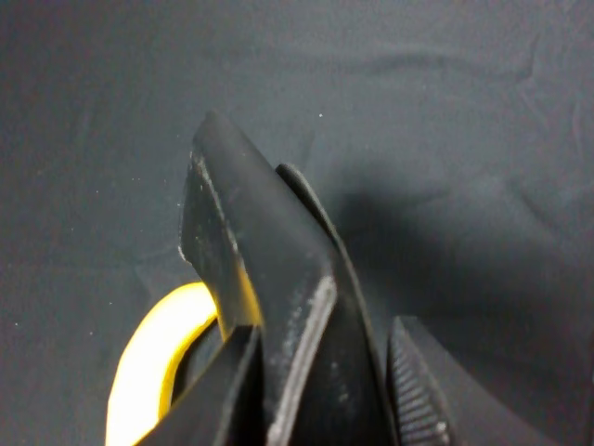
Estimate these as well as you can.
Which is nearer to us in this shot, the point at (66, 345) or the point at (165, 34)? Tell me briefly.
Going with the point at (66, 345).

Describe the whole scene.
A gripper's two dark fingers reach in from the bottom edge around a black, flat-sided object with worn, lighter edges. A curved, bright yellow object that looks like a banana is partly visible at the lower left. Everything is set against a dark, slightly wrinkled cloth.

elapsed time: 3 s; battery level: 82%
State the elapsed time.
3 s

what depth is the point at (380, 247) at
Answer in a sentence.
That's 392 millimetres.

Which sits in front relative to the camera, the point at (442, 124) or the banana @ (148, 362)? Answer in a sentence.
The banana @ (148, 362) is nearer the lens.

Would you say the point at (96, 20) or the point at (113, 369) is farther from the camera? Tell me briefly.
Probably the point at (96, 20).

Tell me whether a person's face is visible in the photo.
No, there is no person's face visible.

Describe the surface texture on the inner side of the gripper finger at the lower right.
Ridged, with parallel grooves

